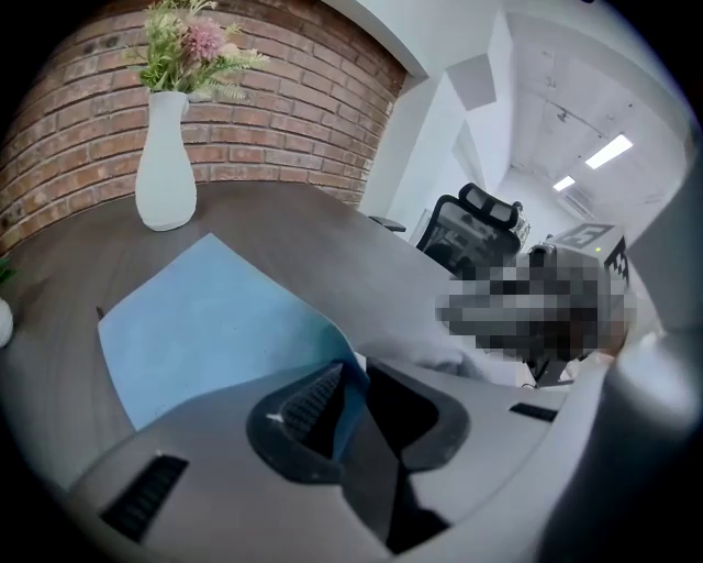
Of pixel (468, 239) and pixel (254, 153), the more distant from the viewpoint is pixel (468, 239).
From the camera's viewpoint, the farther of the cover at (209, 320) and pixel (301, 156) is pixel (301, 156).
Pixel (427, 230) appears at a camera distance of 942 millimeters.
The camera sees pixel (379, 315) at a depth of 195 millimeters.
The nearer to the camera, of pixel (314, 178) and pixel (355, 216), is pixel (355, 216).
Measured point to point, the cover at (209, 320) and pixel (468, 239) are 1098 millimeters apart.
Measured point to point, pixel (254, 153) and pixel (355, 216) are 404 millimeters apart.
